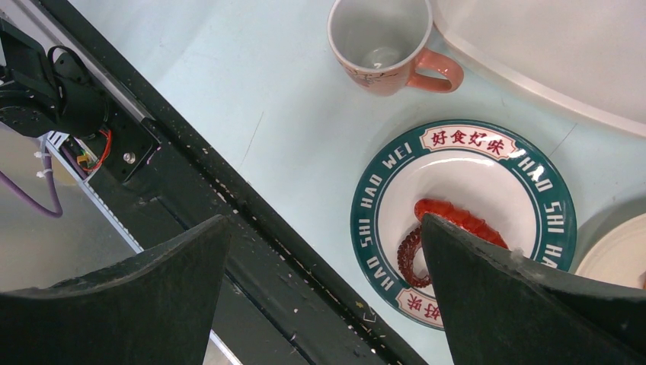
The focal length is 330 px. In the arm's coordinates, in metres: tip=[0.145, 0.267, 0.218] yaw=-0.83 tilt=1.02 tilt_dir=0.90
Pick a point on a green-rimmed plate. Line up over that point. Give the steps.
Green-rimmed plate: at (366, 206)
Going straight down, the gripper lands at: (370, 221)
Offset right in the image ≈ -0.004 m
Offset up in the image ≈ 0.015 m
Image right, in the arm's axes = (cos(yaw), sin(yaw)) = (cos(-0.83), sin(-0.83)) = (0.675, -0.738)
Image up, in the arm's axes = (-sin(yaw), cos(yaw)) = (0.738, 0.675)
Move = offset right * image right + offset up * image up = -0.004 * (0.675, -0.738) + 0.015 * (0.738, 0.675) = (0.008, 0.013) m
New position = tip + move = (0.145, 0.267) + (0.008, 0.013) = (0.153, 0.280) m
Distance to move = sqrt(0.008^2 + 0.013^2) = 0.015 m
Already lined up (within 0.02 m)? 0.015 < 0.02, so yes
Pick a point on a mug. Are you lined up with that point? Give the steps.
Mug: at (378, 38)
Going straight down, the gripper lands at: (370, 221)
Offset right in the image ≈ 0.012 m
Offset up in the image ≈ 0.183 m
Image right, in the arm's axes = (cos(yaw), sin(yaw)) = (cos(-0.83), sin(-0.83)) = (0.675, -0.738)
Image up, in the arm's axes = (-sin(yaw), cos(yaw)) = (0.738, 0.675)
Move = offset right * image right + offset up * image up = 0.012 * (0.675, -0.738) + 0.183 * (0.738, 0.675) = (0.143, 0.115) m
New position = tip + move = (0.145, 0.267) + (0.143, 0.115) = (0.288, 0.382) m
Distance to move = sqrt(0.143^2 + 0.115^2) = 0.184 m
Lined up (within 0.02 m)? 0.184 >= 0.02, so no
